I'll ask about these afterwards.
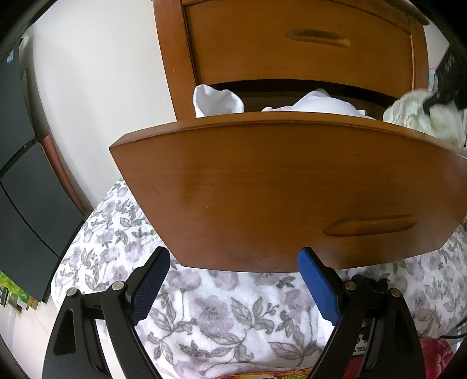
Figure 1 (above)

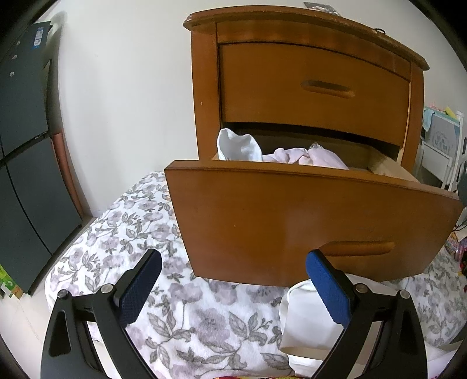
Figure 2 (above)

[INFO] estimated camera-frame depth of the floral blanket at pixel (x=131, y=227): 46.7 centimetres
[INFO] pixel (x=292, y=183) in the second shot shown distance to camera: 12.2 centimetres
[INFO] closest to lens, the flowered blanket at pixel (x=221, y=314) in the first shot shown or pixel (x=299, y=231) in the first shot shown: pixel (x=299, y=231) in the first shot shown
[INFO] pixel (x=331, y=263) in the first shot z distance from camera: 14.4 centimetres
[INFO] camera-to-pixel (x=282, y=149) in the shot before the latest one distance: 8.0 centimetres
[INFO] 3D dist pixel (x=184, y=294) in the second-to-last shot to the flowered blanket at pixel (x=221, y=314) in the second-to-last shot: 7.5 centimetres
